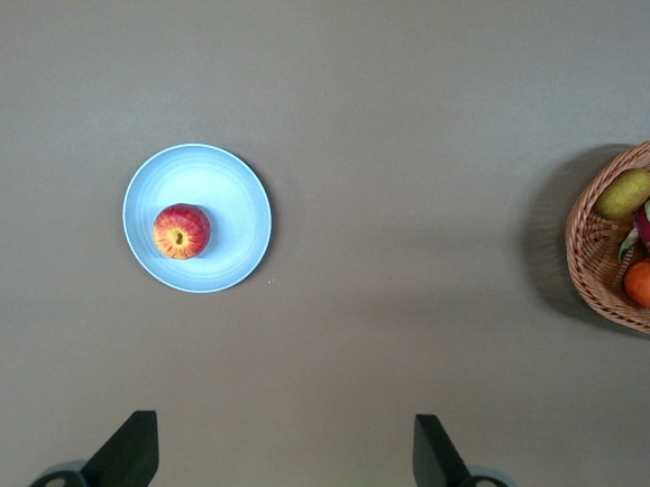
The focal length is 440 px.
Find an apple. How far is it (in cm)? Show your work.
Location: (182, 227)
Endpoints: (153, 231), (210, 231)
Apparent span = 210 - 153 = 57 px
Actual span ≈ 7.0 cm
Distance from the camera = focal length * actual span / apparent span = 440 * 7.0 / 57 = 54.0 cm
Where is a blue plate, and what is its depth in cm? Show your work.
Location: (200, 174)
Endpoints: (197, 144), (197, 292)
Apparent span = 292 - 144 = 148 px
Actual span ≈ 19.8 cm
Distance from the camera = focal length * actual span / apparent span = 440 * 19.8 / 148 = 58.9 cm
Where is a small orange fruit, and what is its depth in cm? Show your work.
Location: (646, 286)
Endpoints: (647, 258), (647, 308)
Apparent span = 308 - 258 = 50 px
Actual span ≈ 6.4 cm
Distance from the camera = focal length * actual span / apparent span = 440 * 6.4 / 50 = 56.3 cm
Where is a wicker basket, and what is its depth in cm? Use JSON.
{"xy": [594, 238], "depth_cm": 59.1}
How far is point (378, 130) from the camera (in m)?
0.578
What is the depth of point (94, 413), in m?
0.664
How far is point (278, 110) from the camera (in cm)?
57.3
